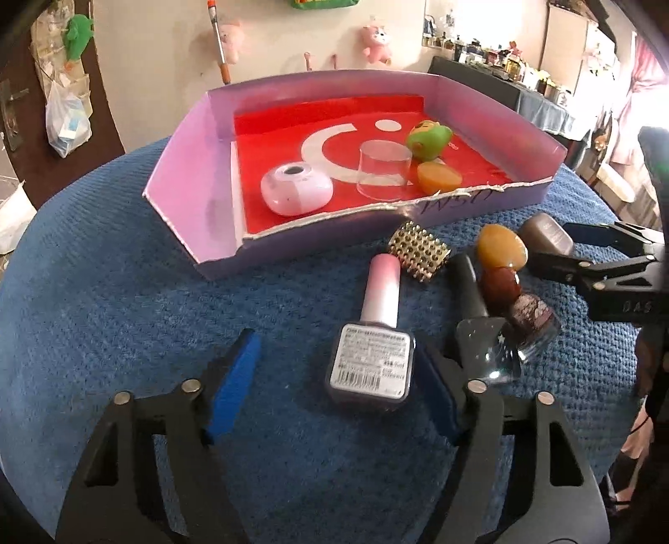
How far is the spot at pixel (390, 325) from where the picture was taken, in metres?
0.108
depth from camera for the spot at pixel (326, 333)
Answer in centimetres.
12.1
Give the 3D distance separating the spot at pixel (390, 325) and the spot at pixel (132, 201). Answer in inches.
10.2
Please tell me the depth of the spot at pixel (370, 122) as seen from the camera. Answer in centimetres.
27.6
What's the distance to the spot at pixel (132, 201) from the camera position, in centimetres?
19.7
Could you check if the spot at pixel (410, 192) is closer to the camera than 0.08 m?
no
